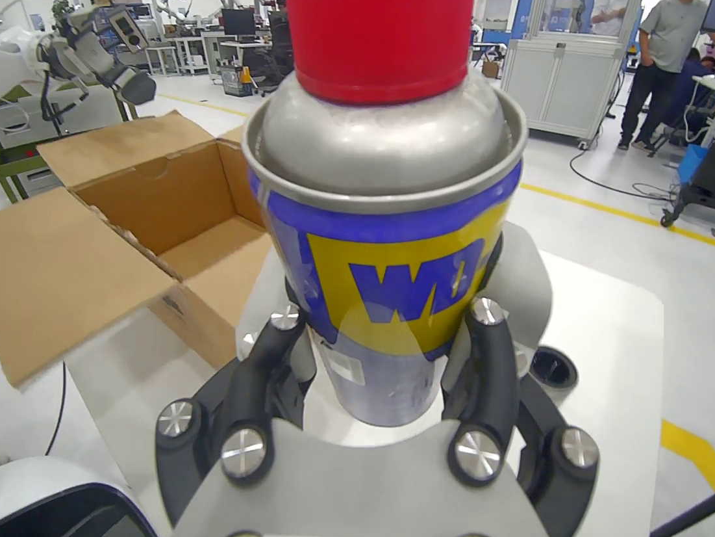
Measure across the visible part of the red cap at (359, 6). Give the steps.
Real size: about 3.3 cm
Endpoints: (288, 6), (472, 6)
Size in the image = 472 - 288 = 184 px
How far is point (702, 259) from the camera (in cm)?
157.1
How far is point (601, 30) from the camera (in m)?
2.973
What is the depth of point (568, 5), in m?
2.923
